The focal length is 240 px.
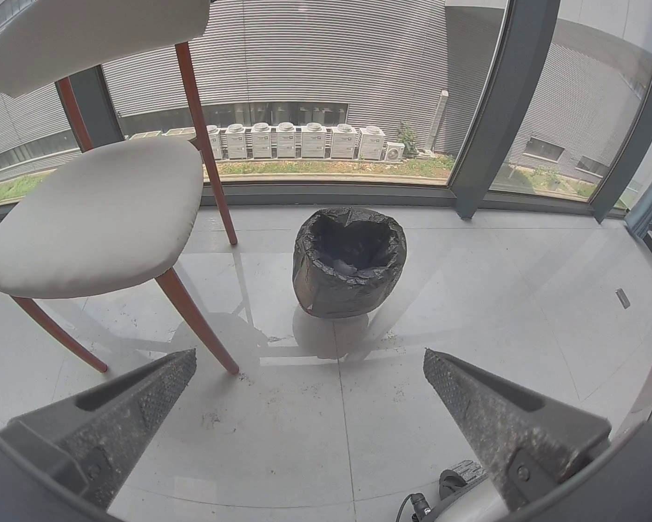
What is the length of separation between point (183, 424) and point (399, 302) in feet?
2.143

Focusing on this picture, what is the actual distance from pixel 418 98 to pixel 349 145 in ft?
1.029

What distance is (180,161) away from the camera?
0.325 metres

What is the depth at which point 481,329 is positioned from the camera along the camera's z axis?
68.0 cm

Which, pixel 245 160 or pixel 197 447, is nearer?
pixel 197 447

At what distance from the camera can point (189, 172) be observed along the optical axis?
1.025 feet

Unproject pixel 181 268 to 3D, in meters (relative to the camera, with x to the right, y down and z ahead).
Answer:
(-0.462, 0.030, 0.693)

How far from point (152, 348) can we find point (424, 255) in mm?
904

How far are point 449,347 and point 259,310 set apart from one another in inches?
21.56

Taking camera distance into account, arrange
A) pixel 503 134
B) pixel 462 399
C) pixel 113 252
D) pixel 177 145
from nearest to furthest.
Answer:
pixel 462 399, pixel 113 252, pixel 177 145, pixel 503 134

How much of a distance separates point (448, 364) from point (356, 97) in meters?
0.864

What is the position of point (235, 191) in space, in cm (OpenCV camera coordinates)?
(-34.8, -26.7, 86.9)

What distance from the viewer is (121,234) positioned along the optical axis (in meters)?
0.216

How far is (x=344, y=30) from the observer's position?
0.536 meters

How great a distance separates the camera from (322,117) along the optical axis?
0.754 meters

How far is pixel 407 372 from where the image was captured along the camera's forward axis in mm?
587

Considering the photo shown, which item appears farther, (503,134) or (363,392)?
(503,134)

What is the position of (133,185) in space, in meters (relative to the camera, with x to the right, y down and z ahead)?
(-0.276, -0.104, 0.271)

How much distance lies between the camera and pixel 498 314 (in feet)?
2.356

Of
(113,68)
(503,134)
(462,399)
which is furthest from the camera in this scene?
(503,134)

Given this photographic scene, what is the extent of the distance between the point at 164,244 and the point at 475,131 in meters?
1.119

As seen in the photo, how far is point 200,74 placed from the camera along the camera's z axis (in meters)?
0.569

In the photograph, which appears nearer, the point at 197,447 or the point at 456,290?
the point at 197,447
